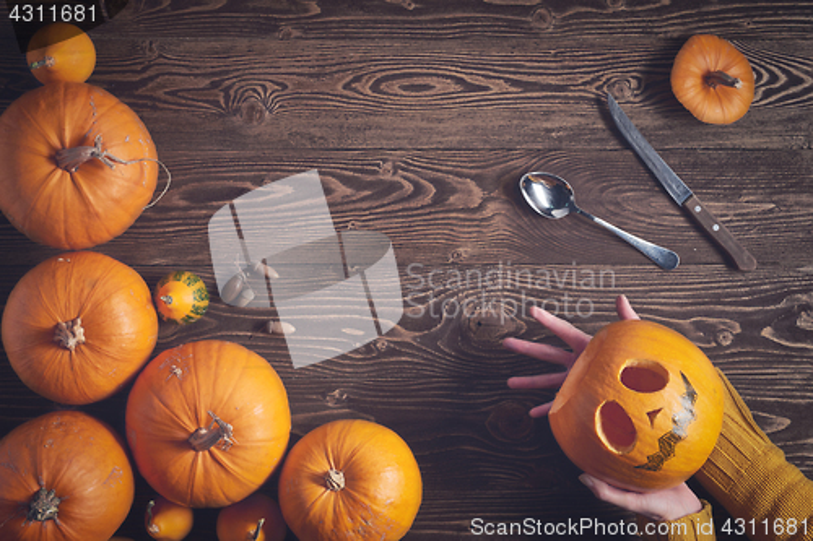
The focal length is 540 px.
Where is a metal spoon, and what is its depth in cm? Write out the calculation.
Position in the image: (565, 202)
Edges: (519, 179), (677, 265)
Span in pixels = √((677 − 519)² + (265 − 179)²) = 180 px
Physical span ≈ 18.1 cm
Distance from the camera = focal length × physical span ÷ span in pixels = 540 × 18.1 ÷ 180 = 54.3 cm
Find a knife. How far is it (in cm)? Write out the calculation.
Position in the image: (680, 189)
Edges: (607, 95), (750, 268)
Span in pixels = √((750 − 607)² + (268 − 95)²) = 224 px
Physical span ≈ 22.8 cm
Distance from the camera = focal length × physical span ÷ span in pixels = 540 × 22.8 ÷ 224 = 55.0 cm
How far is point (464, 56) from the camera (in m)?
0.551
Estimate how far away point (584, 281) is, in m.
0.543
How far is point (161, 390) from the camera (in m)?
0.448
